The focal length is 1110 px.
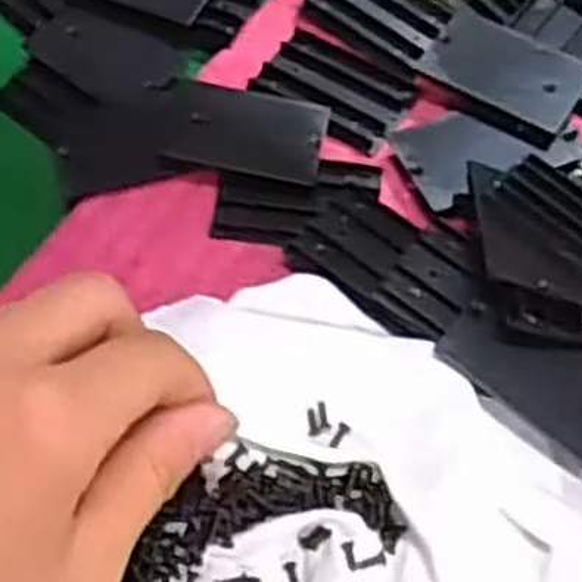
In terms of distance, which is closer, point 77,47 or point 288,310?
point 288,310

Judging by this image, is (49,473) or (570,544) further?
(570,544)

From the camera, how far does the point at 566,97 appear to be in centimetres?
38.2

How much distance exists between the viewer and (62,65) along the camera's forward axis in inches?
16.24

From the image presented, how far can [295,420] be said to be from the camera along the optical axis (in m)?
0.33

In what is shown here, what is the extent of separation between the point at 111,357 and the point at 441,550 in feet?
0.37

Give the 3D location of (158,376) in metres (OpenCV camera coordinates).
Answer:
(-0.032, 0.021, 0.272)

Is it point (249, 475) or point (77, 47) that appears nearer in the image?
point (249, 475)

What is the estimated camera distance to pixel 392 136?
387 mm

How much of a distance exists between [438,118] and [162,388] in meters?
0.17

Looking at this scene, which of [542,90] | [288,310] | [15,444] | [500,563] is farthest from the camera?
[542,90]

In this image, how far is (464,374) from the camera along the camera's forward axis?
33.0cm

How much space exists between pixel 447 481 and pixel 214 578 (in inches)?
2.79

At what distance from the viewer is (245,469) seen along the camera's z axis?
327 millimetres

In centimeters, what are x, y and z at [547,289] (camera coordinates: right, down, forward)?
(7.5, -0.1, 32.7)

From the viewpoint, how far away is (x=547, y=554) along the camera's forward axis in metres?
0.31

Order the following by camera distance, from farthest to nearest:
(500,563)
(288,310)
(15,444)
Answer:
(288,310), (500,563), (15,444)

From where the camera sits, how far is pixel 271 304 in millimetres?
347

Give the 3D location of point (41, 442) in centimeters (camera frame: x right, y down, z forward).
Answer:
(-5.3, 3.2, 23.7)

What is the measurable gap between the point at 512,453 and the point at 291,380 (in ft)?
0.23

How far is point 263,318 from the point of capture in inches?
13.57

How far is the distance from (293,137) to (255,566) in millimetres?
146

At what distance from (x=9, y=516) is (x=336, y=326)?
13.8cm
